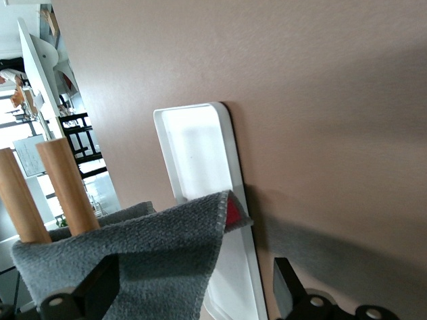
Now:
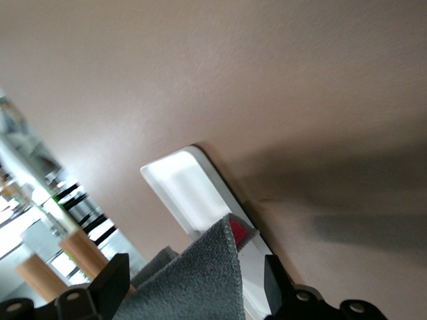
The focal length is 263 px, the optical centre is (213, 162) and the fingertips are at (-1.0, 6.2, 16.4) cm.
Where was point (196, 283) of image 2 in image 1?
[167, 247]
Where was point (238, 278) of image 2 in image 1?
[212, 261]
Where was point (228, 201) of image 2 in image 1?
[233, 177]
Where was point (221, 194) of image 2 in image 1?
[230, 167]
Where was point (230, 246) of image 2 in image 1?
[219, 224]
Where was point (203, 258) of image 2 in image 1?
[184, 225]
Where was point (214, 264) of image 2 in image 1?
[194, 236]
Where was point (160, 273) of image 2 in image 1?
[133, 221]
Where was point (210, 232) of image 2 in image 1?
[202, 201]
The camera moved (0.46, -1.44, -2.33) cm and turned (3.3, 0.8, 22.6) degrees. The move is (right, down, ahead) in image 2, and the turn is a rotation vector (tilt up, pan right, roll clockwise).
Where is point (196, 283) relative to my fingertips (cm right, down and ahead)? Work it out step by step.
In image 1: (167, 247)
Lens distortion: small
Without the rotation = (167, 247) rotated by (-3.3, -0.8, -22.6) degrees = (202, 276)
Disparity in y = 276 - 283 = -7 px, too small to triangulate
Estimated depth: about 15.8 cm
Right of the camera = (x - centre x) * depth / focal length = (196 - 213) * 15.8 / 263 = -1.0 cm
Down from the camera = (y - centre y) * depth / focal length = (283 - 162) * 15.8 / 263 = 7.3 cm
Offset = (right, down, depth) - fingertips = (-1.0, 7.3, 15.8) - (-1.0, 6.2, 16.4) = (0.0, 1.1, -0.6) cm
If I closed now, would that point be between the fingertips? maybe
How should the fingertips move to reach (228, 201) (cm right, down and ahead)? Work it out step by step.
In image 1: (233, 177)
Lens distortion: small
Without the rotation = (233, 177) rotated by (-3.3, -0.8, -22.6) degrees = (237, 184)
Disparity in y = 184 - 201 = -17 px
Pixels from centre = 184 - 162 = 22 px
Depth = (focal length * move down - pixels from centre * move ahead) / disparity = (263 * (-1.44) - 22 * (-2.33)) / (-17) = (-378.72 - (-51.26)) / (-17) = -327.46 / (-17) = 19.3 cm
Right of the camera = (x - centre x) * depth / focal length = (228 - 213) * 19.3 / 263 = 1.1 cm
Down from the camera = (y - centre y) * depth / focal length = (201 - 162) * 19.3 / 263 = 2.9 cm
Offset = (right, down, depth) - fingertips = (1.1, 2.9, 19.3) - (-1.0, 6.2, 16.4) = (2.1, -3.3, 2.9) cm
If I closed now, would that point be between the fingertips? no
